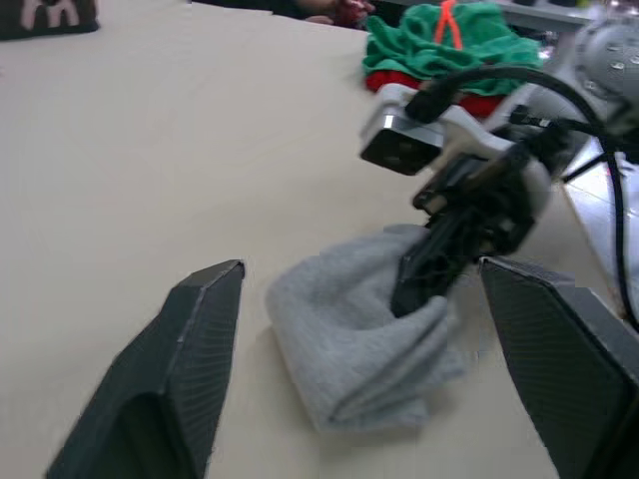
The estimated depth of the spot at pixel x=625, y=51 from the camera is 222 mm.
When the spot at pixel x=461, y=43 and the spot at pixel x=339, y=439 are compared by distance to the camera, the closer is the spot at pixel x=339, y=439.
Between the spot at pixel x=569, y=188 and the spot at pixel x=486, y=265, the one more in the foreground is the spot at pixel x=486, y=265.
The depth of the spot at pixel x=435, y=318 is 182 mm.
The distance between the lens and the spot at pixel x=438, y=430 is 174 mm.
